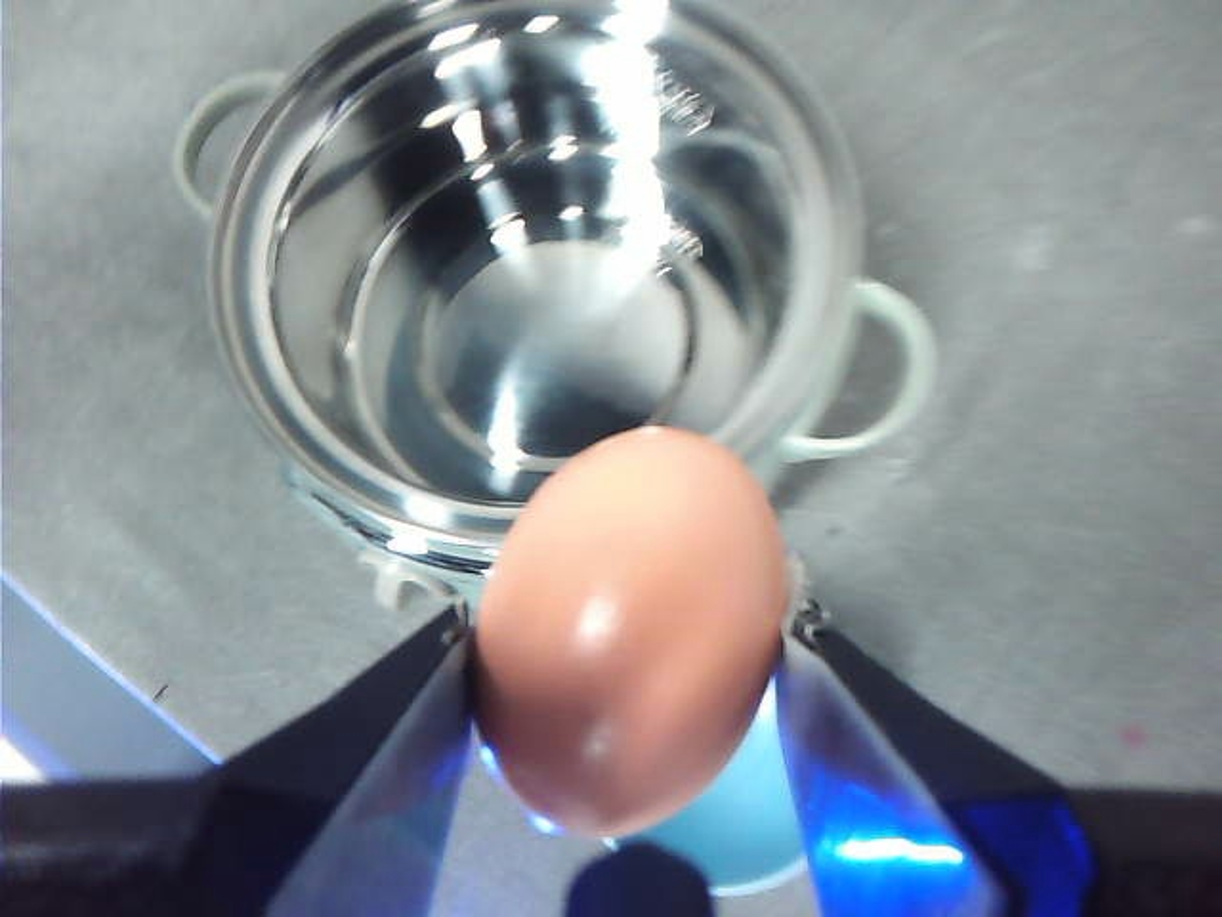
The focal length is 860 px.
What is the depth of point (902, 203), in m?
0.473
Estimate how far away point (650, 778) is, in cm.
11.3
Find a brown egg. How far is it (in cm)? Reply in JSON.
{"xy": [634, 602], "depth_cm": 11.3}
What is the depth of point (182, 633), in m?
0.418
